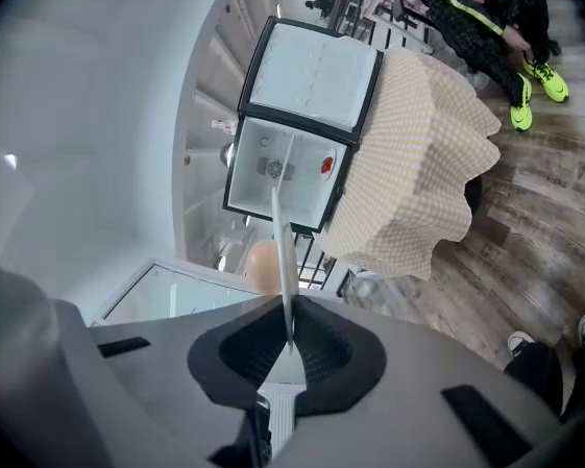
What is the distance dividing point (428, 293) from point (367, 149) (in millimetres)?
940

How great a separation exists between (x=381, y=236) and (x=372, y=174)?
7.64 inches

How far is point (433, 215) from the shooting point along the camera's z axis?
29.4 centimetres

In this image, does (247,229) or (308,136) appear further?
(247,229)

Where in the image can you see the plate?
[283, 238]

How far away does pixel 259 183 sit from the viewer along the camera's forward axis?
2.672 feet

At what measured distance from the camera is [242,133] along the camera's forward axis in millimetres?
527

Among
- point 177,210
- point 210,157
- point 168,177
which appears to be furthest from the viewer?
point 210,157

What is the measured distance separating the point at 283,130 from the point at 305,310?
67.2 centimetres

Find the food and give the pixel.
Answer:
(262,265)

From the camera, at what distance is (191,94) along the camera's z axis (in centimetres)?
105.5

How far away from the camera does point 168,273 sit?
1598 millimetres

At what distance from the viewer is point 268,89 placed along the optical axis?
1.346 ft

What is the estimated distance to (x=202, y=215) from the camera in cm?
397.8

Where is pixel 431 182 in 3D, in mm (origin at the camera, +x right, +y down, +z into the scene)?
(318, -112, 279)

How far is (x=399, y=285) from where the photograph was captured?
1040mm

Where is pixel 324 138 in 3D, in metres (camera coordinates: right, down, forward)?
(0.126, -0.371, 0.541)

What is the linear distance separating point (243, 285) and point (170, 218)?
1148 mm

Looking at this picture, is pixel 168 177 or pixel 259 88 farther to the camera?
pixel 168 177
